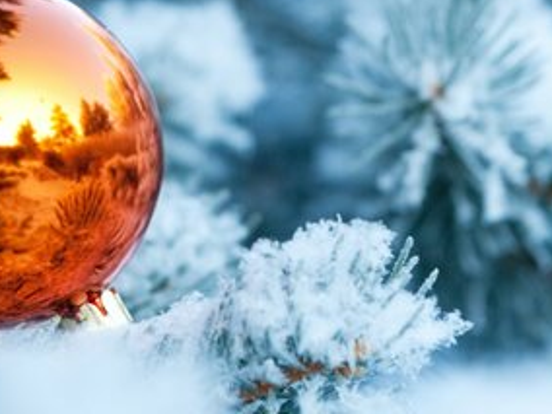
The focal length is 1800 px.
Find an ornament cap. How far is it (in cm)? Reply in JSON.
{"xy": [100, 311], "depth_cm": 32.6}
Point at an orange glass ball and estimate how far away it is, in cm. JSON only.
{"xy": [6, 144], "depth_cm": 30.8}
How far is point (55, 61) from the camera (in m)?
0.316
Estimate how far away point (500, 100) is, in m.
0.391
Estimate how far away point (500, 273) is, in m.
0.425
